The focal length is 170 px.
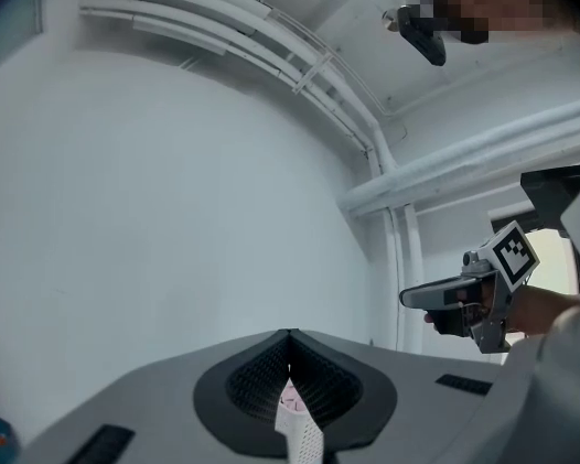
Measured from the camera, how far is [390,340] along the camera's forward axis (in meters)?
1.008

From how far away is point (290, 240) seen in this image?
1040 millimetres

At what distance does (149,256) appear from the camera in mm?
561

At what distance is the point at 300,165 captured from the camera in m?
1.304

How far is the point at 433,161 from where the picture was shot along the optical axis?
0.879 m

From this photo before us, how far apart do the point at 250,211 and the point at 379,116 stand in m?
1.943

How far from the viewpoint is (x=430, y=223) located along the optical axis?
1236 millimetres

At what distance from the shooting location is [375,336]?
4.262 ft

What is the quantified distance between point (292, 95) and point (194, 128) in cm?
133.9

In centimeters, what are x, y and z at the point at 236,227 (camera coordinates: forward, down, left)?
(84.4, -2.5, 27.8)

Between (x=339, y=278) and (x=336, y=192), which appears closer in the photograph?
(x=339, y=278)

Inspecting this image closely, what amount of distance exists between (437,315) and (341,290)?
1.122 metres

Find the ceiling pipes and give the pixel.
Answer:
(279, 38)

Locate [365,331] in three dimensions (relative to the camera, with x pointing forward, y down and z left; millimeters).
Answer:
(1309, 912, -710)

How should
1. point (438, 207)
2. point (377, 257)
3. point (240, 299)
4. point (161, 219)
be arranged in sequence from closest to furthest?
1. point (161, 219)
2. point (240, 299)
3. point (438, 207)
4. point (377, 257)

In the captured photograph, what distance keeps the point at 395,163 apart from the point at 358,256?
878 mm

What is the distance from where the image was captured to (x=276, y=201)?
105.6 cm
